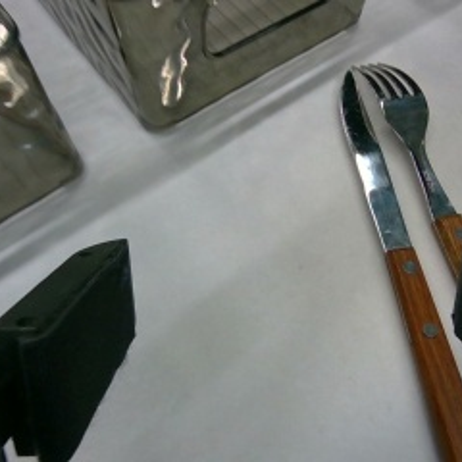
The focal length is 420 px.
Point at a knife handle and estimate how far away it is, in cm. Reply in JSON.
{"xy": [461, 443], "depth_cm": 15.1}
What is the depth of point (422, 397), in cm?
16.5
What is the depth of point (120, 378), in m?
0.162
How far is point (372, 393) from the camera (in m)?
0.164
